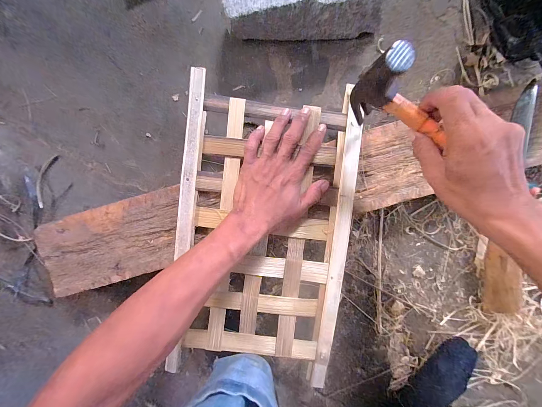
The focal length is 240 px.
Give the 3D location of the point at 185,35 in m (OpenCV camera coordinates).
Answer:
(-0.128, -0.252, 0.362)

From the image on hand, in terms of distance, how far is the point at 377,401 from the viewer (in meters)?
0.423

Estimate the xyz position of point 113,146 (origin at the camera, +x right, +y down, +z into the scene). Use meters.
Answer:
(-0.250, -0.090, 0.383)

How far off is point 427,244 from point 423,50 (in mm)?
303

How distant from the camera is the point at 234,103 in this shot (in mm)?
321

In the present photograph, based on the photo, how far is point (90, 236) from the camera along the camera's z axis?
1.129 feet

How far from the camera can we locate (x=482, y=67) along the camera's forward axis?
0.363 m

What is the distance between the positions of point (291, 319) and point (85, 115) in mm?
438

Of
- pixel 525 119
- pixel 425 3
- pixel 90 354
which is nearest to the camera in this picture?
pixel 90 354

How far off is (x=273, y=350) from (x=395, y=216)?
277 millimetres

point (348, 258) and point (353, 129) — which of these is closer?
point (353, 129)

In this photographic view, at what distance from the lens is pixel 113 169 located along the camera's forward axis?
0.386 metres

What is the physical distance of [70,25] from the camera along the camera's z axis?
367 millimetres

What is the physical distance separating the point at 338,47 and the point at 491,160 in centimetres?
27.0

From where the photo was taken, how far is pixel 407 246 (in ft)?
1.302

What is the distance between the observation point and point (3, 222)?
0.380 meters

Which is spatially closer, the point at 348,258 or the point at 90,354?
the point at 90,354

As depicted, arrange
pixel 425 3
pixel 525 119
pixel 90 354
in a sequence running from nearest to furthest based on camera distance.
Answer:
1. pixel 90 354
2. pixel 525 119
3. pixel 425 3

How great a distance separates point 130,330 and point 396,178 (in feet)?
1.201

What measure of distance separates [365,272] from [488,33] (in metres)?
0.399

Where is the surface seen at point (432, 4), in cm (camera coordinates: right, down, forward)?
(24.1, -29.7, 36.1)

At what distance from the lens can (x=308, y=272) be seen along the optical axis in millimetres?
343

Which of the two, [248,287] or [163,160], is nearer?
[248,287]
